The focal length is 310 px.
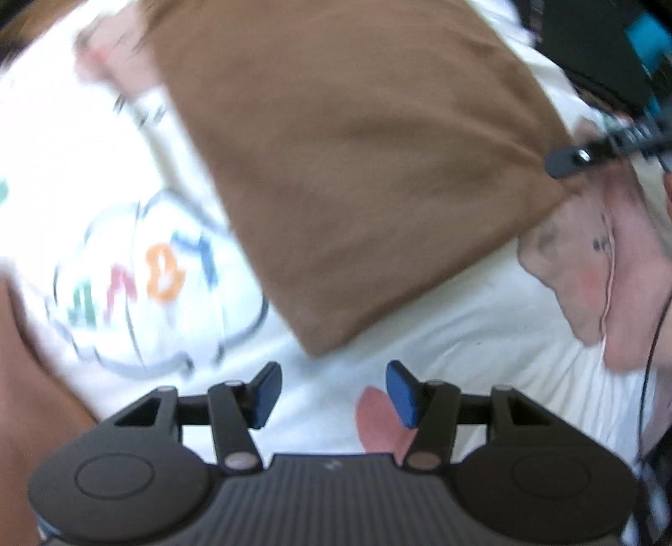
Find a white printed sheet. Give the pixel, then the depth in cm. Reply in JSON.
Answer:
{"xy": [462, 328], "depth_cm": 20.6}

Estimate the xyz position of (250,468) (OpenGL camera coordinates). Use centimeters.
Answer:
(-1.7, -3.7, -5.7)

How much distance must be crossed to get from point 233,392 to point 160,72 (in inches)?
9.01

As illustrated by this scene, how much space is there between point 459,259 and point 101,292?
0.235 meters

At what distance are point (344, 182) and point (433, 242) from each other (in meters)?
0.064

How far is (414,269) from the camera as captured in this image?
180 mm

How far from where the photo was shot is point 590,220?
0.705 feet

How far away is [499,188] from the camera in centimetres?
18.4

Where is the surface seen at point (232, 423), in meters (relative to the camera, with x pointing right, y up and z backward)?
(-0.026, -0.034, -0.074)

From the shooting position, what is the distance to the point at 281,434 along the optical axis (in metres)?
0.195

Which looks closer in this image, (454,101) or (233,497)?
(233,497)

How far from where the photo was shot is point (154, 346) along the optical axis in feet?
0.574

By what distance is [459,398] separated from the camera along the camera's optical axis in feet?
0.291

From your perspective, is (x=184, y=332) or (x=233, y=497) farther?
(x=184, y=332)

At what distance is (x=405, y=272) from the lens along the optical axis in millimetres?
180

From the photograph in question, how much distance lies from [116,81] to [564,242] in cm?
41.0

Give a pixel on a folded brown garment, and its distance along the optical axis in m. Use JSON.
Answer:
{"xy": [357, 167], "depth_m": 0.177}

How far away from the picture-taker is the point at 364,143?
17.7cm
